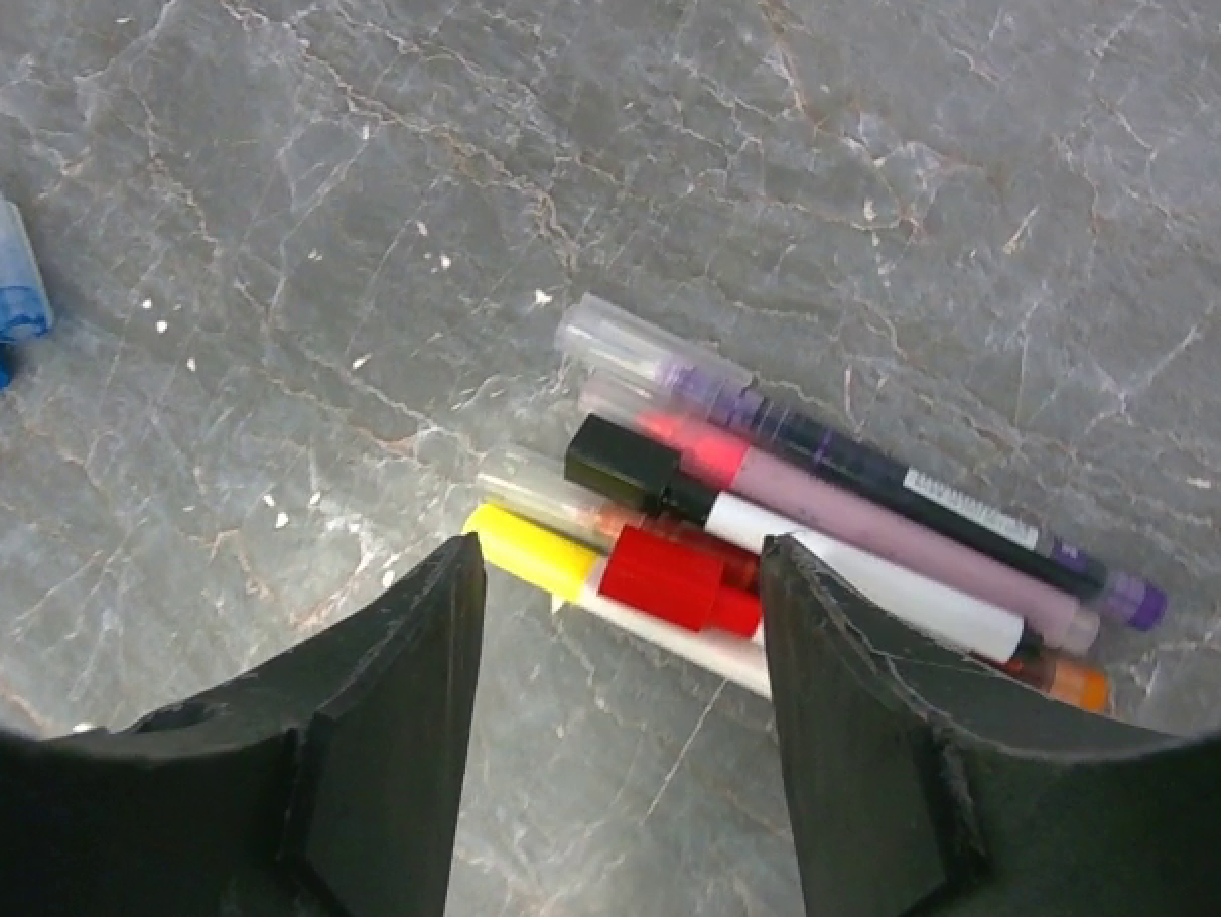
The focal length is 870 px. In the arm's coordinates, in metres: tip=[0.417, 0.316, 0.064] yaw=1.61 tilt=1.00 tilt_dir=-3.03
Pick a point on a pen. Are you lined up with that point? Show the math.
Pen: at (615, 341)
Going straight down, the gripper lands at: (643, 551)
Gap right in the picture ≈ -0.007 m
Gap up in the picture ≈ 0.047 m
Picture right, in the arm's axes = (cos(yaw), sin(yaw)) = (cos(1.61), sin(1.61)) = (-0.039, 0.999)
Picture up, in the arm's axes = (-sin(yaw), cos(yaw)) = (-0.999, -0.039)
Move = gap right × picture right + gap up × picture up = -0.007 × (-0.039, 0.999) + 0.047 × (-0.999, -0.039) = (-0.047, -0.009) m
Target = tip + move = (0.417, 0.316) + (-0.047, -0.009) = (0.370, 0.307) m
Distance to move = √((-0.047)² + (-0.009)²) = 0.048 m
Lined up (within 0.02 m)? 0.048 ≥ 0.02, so no
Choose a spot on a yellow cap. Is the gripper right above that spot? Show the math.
Yellow cap: at (526, 551)
Going straight down, the gripper lands at: (643, 551)
Gap right in the picture ≈ -0.028 m
Gap up in the picture ≈ 0.000 m
Picture right, in the arm's axes = (cos(yaw), sin(yaw)) = (cos(1.61), sin(1.61)) = (-0.039, 0.999)
Picture up, in the arm's axes = (-sin(yaw), cos(yaw)) = (-0.999, -0.039)
Move = gap right × picture right + gap up × picture up = -0.028 × (-0.039, 0.999) + 0.000 × (-0.999, -0.039) = (0.001, -0.028) m
Target = tip + move = (0.417, 0.316) + (0.001, -0.028) = (0.418, 0.288) m
Distance to move = √(0.001² + (-0.028)²) = 0.028 m
Lined up (within 0.02 m)? 0.028 ≥ 0.02, so no
